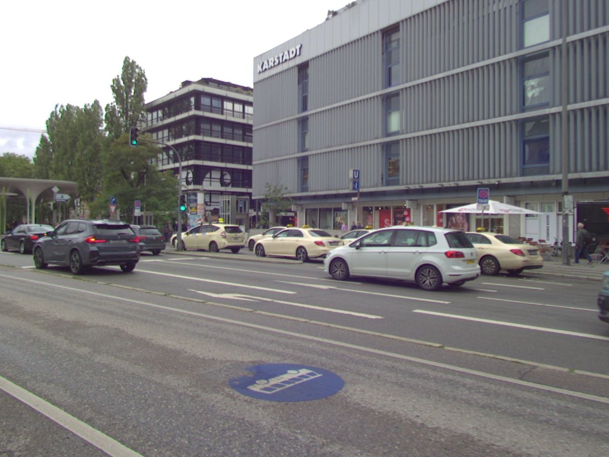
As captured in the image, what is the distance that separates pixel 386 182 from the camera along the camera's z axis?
39737 mm

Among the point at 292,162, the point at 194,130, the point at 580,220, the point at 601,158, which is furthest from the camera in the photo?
the point at 194,130

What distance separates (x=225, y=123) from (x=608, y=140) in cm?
5414

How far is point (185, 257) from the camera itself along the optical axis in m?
22.6

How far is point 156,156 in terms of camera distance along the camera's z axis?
38.9 meters

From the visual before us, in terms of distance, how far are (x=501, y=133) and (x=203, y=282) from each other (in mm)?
25519

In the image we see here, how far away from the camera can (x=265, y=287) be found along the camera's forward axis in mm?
11924

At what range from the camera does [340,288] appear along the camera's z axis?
12.0 m

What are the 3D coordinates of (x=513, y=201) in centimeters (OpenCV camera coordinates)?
(1397, -181, 3220)

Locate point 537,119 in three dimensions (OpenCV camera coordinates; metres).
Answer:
(14.67, -6.76, 30.18)

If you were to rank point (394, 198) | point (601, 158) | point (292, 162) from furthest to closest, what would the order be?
point (292, 162) → point (394, 198) → point (601, 158)

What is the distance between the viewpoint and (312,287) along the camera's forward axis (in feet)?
38.9

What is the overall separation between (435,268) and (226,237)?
14.8 meters

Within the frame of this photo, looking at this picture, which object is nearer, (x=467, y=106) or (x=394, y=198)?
(x=467, y=106)

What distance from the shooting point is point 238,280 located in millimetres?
13327

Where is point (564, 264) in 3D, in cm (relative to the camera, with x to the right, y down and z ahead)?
(1171, 155, 2188)

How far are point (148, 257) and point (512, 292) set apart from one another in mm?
9851

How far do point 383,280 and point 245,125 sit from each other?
210 feet

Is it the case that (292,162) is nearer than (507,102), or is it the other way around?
(507,102)

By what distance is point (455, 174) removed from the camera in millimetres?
33997

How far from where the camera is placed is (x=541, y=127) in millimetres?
30101

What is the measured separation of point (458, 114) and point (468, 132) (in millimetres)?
1561

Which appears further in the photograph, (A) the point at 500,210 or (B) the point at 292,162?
(B) the point at 292,162
